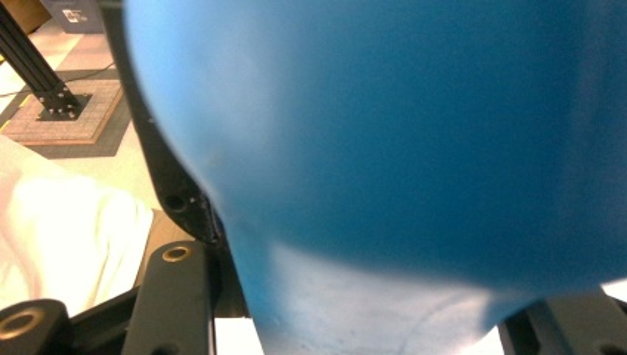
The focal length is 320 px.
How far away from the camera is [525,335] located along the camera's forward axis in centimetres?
6.9

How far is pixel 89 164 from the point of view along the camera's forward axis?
4.101 ft

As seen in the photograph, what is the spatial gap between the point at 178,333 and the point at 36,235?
1.157 feet

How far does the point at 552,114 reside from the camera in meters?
0.041

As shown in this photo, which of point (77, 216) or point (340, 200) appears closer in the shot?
point (340, 200)

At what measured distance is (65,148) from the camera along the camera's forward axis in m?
1.304

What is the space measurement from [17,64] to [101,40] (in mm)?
721

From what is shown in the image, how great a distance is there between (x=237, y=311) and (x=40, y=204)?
0.362 m

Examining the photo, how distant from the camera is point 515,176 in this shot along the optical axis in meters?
0.045

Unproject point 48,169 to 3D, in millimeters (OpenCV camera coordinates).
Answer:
(-304, -9, 366)

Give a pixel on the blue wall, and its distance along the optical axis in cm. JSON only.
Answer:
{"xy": [400, 148], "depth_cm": 4.6}

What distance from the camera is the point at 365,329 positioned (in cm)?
7.3

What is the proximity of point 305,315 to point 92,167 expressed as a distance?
1.452 metres

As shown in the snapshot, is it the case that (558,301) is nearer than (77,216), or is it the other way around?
(558,301)

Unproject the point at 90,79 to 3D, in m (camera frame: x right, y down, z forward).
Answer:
(-1.100, -0.484, 1.578)

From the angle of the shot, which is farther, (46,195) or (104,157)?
(104,157)

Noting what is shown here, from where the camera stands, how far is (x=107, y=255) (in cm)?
35.5

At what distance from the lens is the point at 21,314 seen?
0.066m
